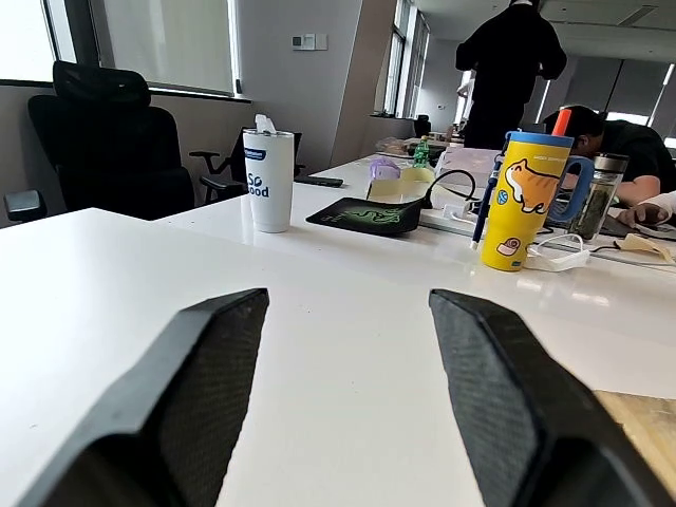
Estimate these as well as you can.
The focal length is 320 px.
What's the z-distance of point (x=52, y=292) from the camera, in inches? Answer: 13.8 in
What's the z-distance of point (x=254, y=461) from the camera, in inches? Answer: 8.0 in
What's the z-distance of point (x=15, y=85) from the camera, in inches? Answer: 43.2 in
